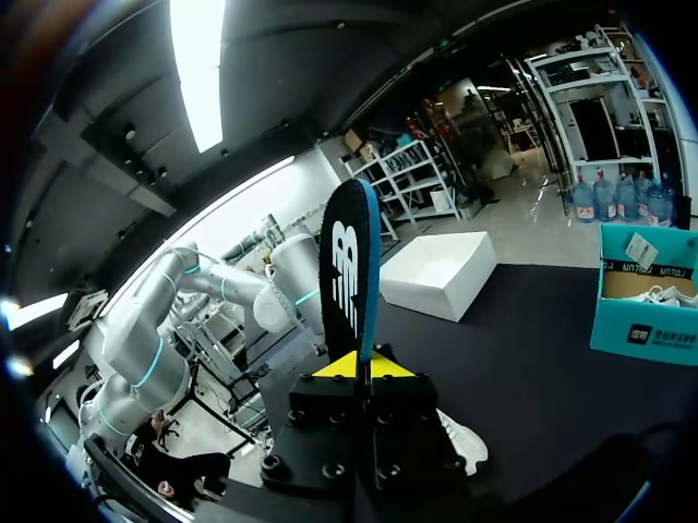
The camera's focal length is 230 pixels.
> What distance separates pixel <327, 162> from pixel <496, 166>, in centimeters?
Straight line: 384.8 centimeters.
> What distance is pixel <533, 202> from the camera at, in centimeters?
250.6 centimeters, roughly.
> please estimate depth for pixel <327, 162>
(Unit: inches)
It's 193.6 inches away.
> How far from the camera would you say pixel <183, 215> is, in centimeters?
352.1 centimeters or so.
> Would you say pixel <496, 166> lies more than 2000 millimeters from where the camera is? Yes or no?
Yes.
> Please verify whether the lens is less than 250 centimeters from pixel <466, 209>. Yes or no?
No.
